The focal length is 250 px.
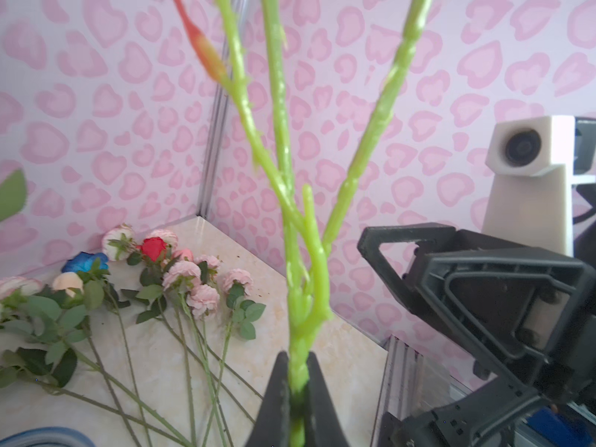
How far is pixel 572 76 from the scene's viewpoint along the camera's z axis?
447mm

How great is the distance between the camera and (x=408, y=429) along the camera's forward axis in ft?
1.23

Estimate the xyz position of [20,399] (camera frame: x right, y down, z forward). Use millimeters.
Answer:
(-397, 235, 351)

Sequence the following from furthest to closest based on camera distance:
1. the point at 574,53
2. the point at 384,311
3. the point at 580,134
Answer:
the point at 384,311 > the point at 574,53 > the point at 580,134

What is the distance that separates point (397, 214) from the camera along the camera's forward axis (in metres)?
0.64

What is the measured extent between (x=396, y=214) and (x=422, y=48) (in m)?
0.34

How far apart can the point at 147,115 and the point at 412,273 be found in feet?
2.20

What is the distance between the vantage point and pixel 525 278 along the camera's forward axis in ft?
0.43

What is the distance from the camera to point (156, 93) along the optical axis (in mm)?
580

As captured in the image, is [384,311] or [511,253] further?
[384,311]

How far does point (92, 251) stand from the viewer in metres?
0.62

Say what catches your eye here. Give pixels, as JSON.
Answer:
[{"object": "knobbly stem", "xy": [306, 270]}]

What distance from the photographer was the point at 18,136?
1.360ft

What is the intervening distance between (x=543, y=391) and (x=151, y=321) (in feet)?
1.91

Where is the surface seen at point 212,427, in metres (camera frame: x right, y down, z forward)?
(-0.140, 0.311, 0.406)

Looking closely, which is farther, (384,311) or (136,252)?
(384,311)

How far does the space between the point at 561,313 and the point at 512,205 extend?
6.8 centimetres

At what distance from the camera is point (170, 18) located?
533 millimetres
